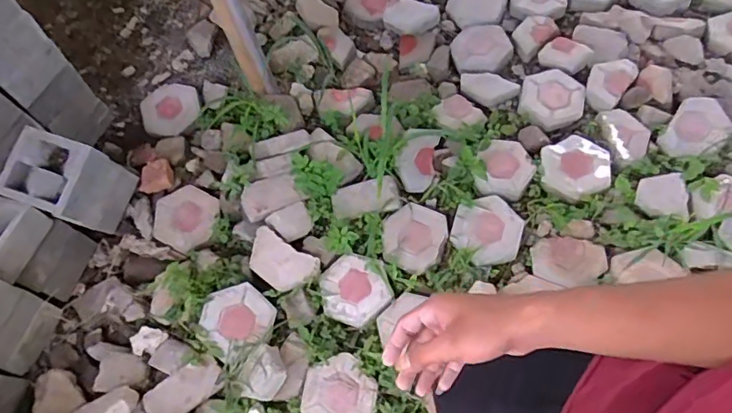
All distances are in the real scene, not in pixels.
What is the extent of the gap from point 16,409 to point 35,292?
32.8cm

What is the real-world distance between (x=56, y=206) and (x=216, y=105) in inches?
22.77

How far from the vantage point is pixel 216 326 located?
1.45 metres

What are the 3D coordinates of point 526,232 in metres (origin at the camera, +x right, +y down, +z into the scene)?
(0.475, 0.076, 1.550)

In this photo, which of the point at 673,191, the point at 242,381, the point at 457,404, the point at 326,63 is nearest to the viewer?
the point at 457,404

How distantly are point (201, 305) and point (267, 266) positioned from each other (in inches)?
8.20

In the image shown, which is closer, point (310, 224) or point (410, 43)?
point (310, 224)

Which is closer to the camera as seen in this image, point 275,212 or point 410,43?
point 275,212

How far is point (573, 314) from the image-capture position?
1.383 feet

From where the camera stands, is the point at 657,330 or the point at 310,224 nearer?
the point at 657,330

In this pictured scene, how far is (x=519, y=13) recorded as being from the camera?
1903 mm

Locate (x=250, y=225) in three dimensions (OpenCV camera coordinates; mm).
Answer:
(-354, 57, 1602)

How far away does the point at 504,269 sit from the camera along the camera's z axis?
5.009 feet

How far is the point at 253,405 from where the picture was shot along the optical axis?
1.37 meters

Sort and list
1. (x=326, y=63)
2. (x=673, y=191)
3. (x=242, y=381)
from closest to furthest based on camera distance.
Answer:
(x=242, y=381), (x=673, y=191), (x=326, y=63)

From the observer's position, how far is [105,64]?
1.94m

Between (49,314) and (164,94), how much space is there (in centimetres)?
79.4

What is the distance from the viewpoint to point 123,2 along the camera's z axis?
6.728ft

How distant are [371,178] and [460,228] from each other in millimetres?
306

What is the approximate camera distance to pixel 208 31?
6.196 ft

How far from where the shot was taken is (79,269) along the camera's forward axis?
1.59m

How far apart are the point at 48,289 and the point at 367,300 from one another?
2.992 feet

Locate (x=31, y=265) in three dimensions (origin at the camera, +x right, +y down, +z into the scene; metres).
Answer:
(-0.915, 0.160, 1.427)
